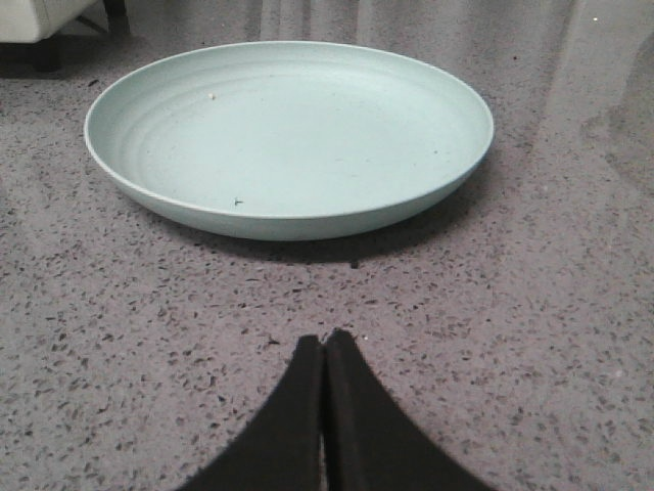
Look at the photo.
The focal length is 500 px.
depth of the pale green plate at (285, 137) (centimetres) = 28.3
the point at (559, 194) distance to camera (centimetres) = 24.9
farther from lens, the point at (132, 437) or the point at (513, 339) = point at (513, 339)
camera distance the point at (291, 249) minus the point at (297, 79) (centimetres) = -12.7
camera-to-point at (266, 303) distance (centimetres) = 18.5
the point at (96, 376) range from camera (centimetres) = 15.8
